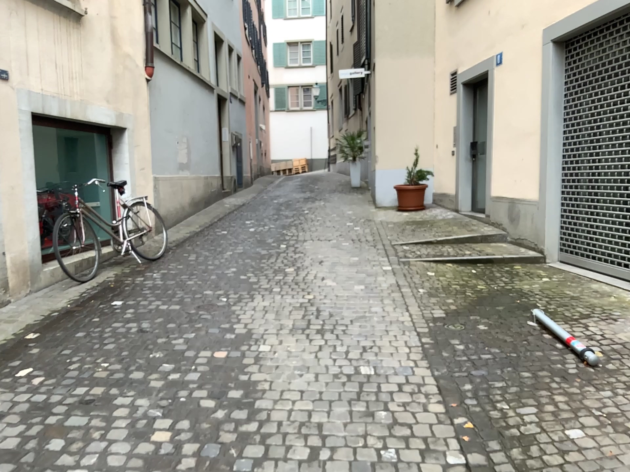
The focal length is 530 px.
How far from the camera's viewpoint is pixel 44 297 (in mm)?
4711

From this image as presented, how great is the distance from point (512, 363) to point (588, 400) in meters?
0.52

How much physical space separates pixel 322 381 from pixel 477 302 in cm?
193

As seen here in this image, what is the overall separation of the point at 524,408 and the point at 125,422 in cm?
198

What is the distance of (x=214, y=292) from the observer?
4.74 metres

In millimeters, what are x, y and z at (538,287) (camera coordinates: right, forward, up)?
(2088, 4797, -469)

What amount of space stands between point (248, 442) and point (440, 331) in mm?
1779

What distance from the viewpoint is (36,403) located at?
9.22ft

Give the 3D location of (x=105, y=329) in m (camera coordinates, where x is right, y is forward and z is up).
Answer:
(-1.50, 3.87, -0.69)

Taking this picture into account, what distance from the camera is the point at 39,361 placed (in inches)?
131

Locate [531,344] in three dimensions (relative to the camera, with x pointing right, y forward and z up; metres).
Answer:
(1.44, 3.41, -0.70)

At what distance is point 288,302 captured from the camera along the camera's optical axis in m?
4.42

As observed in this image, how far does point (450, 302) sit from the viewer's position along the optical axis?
14.5 ft

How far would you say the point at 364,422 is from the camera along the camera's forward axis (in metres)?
2.59

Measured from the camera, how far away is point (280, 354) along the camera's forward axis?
340 cm

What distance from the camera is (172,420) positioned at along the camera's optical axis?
262 cm

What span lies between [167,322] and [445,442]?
2.35 metres
